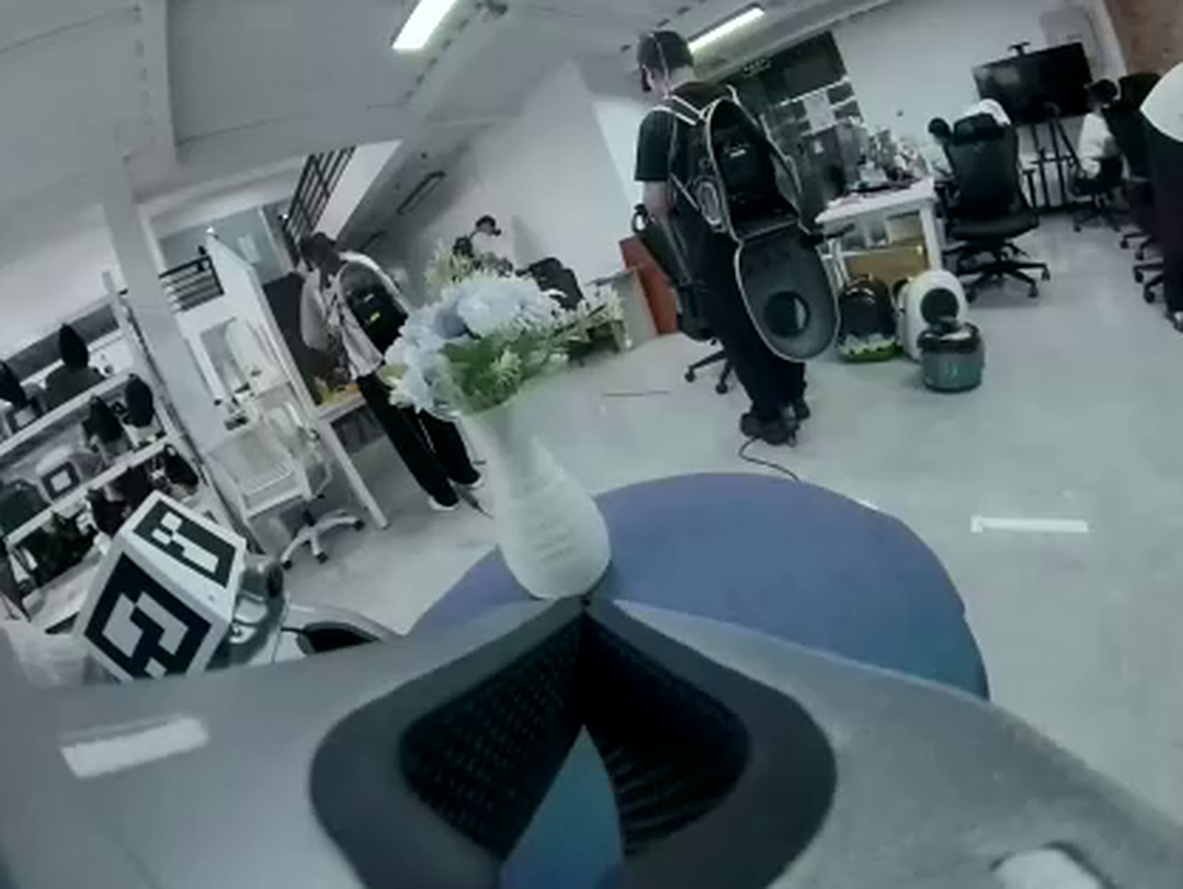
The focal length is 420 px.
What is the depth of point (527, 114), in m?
3.739
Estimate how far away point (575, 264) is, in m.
4.193
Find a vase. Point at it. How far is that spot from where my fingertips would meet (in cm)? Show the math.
Where the fingertips would meet: at (559, 591), depth ≈ 10.7 cm
Vase: at (550, 525), depth ≈ 35.6 cm
Forward = object depth − fingertip depth = 35.6 − 10.7 = 24.9 cm
Right of the fingertips ≈ -2.3 cm
Down from the fingertips ≈ 6.2 cm
Straight-line distance = √(forward² + right² + down²) = √(24.9² + (-2.3)² + 6.2²) = 25.8 cm
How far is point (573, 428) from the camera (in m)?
2.635
